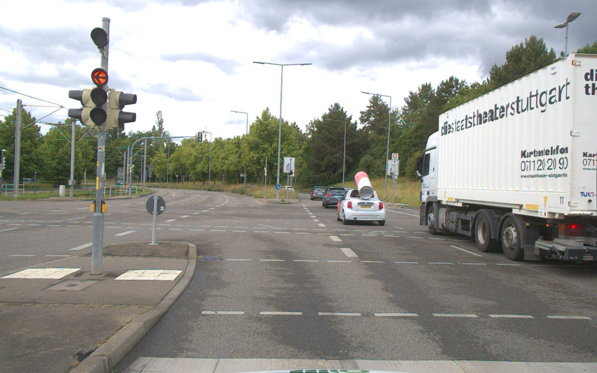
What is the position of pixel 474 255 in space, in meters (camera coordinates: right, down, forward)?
(3.85, 1.55, 11.32)

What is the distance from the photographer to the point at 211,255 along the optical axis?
35.3ft

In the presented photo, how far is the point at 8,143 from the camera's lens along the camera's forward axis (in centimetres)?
6790

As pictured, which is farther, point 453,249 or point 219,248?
point 453,249

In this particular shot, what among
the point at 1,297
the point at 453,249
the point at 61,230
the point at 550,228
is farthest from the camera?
the point at 61,230

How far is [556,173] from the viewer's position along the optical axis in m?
9.00

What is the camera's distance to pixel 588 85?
317 inches

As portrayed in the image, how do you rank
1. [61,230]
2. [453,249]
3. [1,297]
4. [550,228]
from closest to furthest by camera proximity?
1. [1,297]
2. [550,228]
3. [453,249]
4. [61,230]

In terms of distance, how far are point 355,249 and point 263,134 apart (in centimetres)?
5138

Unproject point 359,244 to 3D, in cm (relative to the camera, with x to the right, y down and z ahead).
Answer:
(145, 151, 1294)

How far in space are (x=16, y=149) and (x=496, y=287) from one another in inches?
2819

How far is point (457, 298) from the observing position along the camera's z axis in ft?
23.0

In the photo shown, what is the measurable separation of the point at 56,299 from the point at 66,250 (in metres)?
4.98

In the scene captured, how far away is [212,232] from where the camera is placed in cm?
1558

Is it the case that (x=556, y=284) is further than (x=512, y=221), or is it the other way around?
(x=512, y=221)

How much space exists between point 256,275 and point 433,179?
965 centimetres

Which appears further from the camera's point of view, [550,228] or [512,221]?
[512,221]

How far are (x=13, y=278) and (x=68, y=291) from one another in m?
1.35

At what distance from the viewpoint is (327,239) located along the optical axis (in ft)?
46.4

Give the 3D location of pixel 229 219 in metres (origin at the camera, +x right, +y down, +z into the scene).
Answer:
(-3.22, 1.52, 22.05)

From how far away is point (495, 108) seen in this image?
37.9 feet

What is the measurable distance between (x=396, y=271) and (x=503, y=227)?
3715mm

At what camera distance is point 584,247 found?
28.3ft
